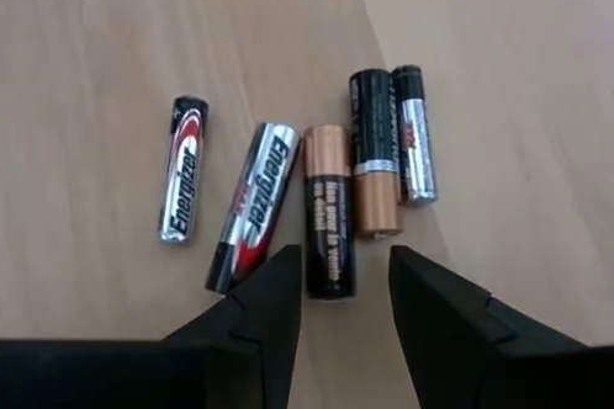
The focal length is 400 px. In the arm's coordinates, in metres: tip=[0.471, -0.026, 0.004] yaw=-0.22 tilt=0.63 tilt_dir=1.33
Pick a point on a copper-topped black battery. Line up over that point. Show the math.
Copper-topped black battery: at (331, 210)
Spot straight below the gripper: (349, 256)
Error right in the image ≈ -0.006 m
Error up in the image ≈ 0.012 m
Image right, in the arm's axes = (cos(yaw), sin(yaw)) = (cos(-0.22), sin(-0.22)) = (0.976, -0.218)
Image up, in the arm's axes = (-sin(yaw), cos(yaw)) = (0.218, 0.976)
Move = error right × image right + error up × image up = -0.006 × (0.976, -0.218) + 0.012 × (0.218, 0.976) = (-0.003, 0.013) m
Goal = tip + move = (0.471, -0.026) + (-0.003, 0.013) = (0.468, -0.013) m
Length of the move = √((-0.003)² + 0.013²) = 0.013 m
Already lined up (within 0.02 m)? 0.013 < 0.02, so yes
